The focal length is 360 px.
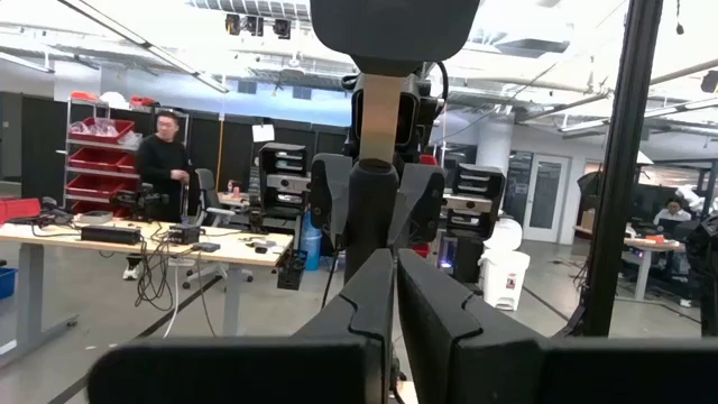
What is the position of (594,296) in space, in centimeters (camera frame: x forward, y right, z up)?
(59.0, 38.0, -15.0)

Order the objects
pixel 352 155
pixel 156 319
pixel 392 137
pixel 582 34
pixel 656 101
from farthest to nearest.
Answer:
pixel 656 101 → pixel 582 34 → pixel 156 319 → pixel 352 155 → pixel 392 137

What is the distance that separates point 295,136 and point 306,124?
24.5 centimetres

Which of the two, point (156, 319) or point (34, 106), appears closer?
point (156, 319)

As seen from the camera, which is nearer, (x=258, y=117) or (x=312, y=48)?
(x=312, y=48)

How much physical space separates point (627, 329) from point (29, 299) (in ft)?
16.040

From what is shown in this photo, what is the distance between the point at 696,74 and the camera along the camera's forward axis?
390.3cm

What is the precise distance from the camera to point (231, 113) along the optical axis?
17.224 ft

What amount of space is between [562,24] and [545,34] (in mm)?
163

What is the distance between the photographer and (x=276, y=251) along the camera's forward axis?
2087 mm

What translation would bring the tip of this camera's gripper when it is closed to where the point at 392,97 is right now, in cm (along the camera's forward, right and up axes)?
(6.0, 0.4, 7.0)

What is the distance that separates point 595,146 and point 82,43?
745.9 centimetres

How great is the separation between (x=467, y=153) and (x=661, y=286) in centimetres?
311.7

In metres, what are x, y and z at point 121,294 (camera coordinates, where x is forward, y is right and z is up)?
(3.174, -2.120, -0.788)

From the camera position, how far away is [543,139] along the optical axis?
17.759ft

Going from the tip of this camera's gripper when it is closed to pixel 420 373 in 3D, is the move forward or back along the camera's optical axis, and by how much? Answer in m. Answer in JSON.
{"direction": "back", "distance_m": 0.029}

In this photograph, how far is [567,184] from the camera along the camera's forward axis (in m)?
5.417

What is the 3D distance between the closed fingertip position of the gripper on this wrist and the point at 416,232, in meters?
0.151

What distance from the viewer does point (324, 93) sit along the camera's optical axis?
5379 mm

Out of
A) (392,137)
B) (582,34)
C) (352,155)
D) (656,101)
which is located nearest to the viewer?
(392,137)

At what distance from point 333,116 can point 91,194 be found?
10.931ft

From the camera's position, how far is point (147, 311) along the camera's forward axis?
114.87 inches

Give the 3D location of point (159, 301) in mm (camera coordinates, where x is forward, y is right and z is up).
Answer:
(3070, -1721, -818)

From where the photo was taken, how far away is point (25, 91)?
16.423 feet

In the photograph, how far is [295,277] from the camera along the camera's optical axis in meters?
2.163

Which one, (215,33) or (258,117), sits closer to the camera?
(215,33)

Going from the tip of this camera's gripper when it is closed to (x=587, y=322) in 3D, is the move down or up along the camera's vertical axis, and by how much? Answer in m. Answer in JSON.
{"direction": "down", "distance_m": 0.175}
